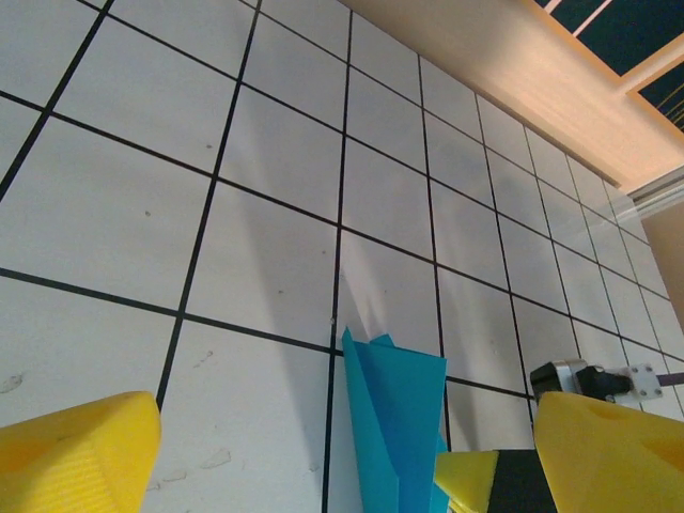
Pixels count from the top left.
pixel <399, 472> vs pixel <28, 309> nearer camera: Pixel <28, 309>
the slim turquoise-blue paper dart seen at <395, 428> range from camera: 9.8 inches
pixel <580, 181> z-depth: 25.3 inches
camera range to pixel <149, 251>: 9.4 inches
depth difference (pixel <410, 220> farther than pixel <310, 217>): 2.5 inches
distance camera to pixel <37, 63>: 9.8 inches
